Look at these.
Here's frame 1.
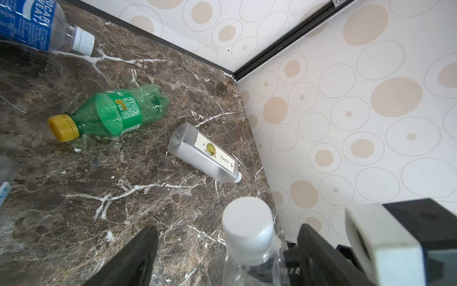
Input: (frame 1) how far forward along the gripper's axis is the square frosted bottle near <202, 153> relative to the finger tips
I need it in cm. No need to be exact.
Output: around 22 cm
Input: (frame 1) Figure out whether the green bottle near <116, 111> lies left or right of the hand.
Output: left
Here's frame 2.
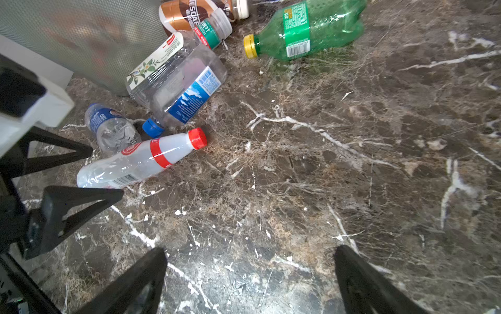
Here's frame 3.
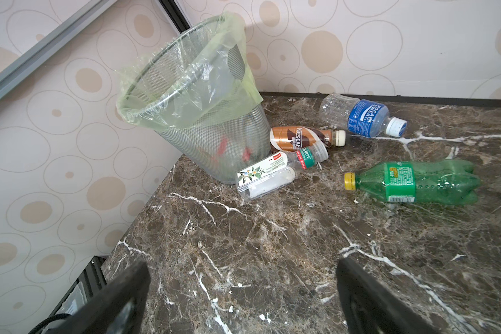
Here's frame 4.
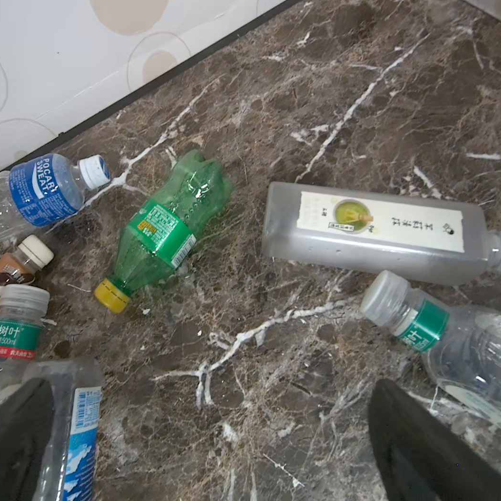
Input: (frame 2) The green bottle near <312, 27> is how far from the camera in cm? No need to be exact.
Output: around 22 cm
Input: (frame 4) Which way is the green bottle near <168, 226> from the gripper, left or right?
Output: left
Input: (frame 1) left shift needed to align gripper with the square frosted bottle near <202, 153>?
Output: yes
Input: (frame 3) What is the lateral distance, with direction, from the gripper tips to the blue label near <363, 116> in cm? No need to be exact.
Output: right: 24 cm
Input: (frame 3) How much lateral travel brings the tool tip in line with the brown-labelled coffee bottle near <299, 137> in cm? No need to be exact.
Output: right: 13 cm
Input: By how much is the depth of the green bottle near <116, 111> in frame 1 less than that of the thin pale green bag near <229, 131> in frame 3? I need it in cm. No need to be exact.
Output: 16 cm
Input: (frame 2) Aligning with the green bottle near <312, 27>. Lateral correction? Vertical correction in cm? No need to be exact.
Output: right: 8 cm; up: 12 cm
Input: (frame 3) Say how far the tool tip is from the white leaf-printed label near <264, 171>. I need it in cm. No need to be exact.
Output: around 32 cm
